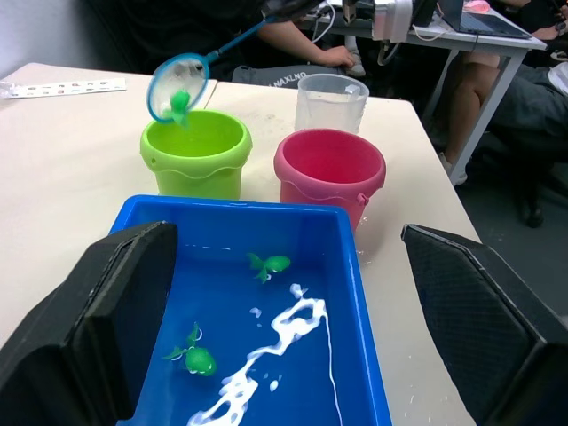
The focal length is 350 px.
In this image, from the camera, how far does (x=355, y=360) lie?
0.214m

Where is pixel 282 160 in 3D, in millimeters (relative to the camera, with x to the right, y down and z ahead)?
(-1, -51, 325)

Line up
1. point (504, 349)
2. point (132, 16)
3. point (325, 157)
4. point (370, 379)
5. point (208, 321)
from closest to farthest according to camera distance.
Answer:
point (504, 349), point (370, 379), point (208, 321), point (325, 157), point (132, 16)

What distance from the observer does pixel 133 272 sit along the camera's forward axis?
66 millimetres

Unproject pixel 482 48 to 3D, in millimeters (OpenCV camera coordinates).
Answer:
(560, -470, 964)

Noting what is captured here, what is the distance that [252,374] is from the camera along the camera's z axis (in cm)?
25.0

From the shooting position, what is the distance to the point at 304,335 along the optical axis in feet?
0.901

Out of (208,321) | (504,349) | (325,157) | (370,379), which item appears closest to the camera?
(504,349)

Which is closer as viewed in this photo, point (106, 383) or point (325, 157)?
point (106, 383)

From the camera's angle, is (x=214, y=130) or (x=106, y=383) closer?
(x=106, y=383)

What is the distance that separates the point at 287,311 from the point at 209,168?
144 mm

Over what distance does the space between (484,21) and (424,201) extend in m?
0.890

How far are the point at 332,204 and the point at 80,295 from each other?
273 mm

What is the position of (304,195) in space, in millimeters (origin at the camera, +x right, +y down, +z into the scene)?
(20, -17, 318)

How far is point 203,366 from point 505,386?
21.7 centimetres

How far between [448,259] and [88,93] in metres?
0.703

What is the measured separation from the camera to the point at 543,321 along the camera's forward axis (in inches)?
2.24

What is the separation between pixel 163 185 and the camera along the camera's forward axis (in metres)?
0.335

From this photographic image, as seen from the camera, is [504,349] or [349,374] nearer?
[504,349]

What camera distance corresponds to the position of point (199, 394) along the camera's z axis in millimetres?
240

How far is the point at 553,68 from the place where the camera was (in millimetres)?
1096

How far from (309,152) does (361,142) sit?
5.8 cm

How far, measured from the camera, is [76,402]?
0.189 ft
